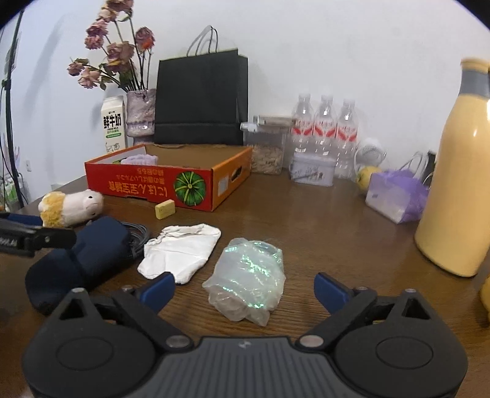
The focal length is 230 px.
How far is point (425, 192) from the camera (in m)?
0.357
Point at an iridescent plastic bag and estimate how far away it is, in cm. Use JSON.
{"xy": [245, 285], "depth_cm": 15.2}
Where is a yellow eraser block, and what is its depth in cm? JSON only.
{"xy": [165, 209], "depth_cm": 33.4}
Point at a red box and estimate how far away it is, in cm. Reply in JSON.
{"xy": [196, 176], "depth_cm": 33.6}
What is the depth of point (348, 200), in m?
0.437
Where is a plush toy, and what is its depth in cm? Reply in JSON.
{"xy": [62, 210], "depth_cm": 26.7}
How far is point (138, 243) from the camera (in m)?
0.267
